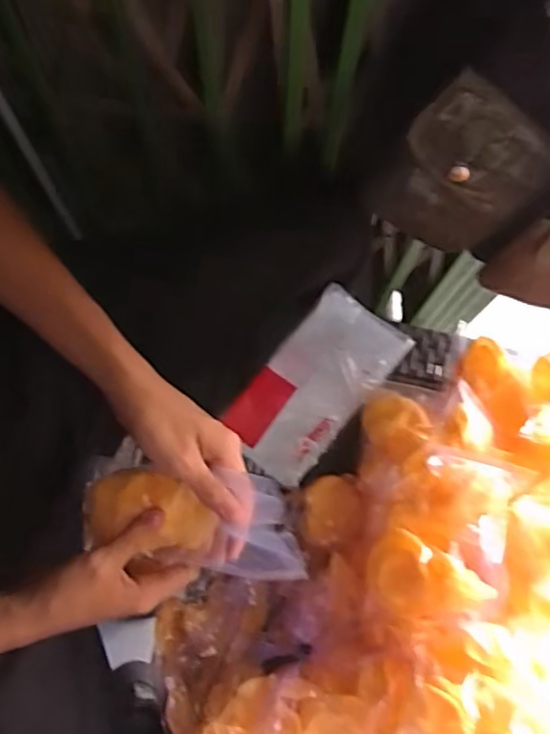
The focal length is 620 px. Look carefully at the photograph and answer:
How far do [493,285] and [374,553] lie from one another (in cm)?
27.7

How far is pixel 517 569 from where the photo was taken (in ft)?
1.666

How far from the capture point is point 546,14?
1.315 feet

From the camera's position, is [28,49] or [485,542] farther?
[28,49]

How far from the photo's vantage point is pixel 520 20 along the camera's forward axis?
42.4 cm

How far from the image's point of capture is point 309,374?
655 mm

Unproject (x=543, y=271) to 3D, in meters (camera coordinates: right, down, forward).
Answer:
(0.243, -0.086, 0.573)

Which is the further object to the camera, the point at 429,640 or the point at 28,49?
the point at 28,49

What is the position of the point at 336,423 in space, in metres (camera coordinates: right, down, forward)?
(0.064, 0.060, 0.647)

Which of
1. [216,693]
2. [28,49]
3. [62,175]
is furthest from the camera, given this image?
[62,175]

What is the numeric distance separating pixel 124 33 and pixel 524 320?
2.652 feet

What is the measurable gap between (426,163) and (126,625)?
87.1 centimetres

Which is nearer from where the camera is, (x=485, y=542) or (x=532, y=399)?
(x=485, y=542)

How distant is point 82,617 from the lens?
0.434 meters

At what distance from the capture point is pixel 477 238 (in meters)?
0.578

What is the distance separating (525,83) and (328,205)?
0.223m

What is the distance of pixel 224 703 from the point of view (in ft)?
1.744

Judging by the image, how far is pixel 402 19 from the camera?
0.489 metres

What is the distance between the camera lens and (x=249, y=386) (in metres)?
0.666

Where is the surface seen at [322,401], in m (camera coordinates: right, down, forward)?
(0.049, 0.037, 0.651)

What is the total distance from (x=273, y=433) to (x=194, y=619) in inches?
7.88

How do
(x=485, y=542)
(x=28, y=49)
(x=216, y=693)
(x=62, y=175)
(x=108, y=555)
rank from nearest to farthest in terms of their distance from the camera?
(x=108, y=555) < (x=485, y=542) < (x=216, y=693) < (x=28, y=49) < (x=62, y=175)

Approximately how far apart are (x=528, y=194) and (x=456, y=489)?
9.62 inches
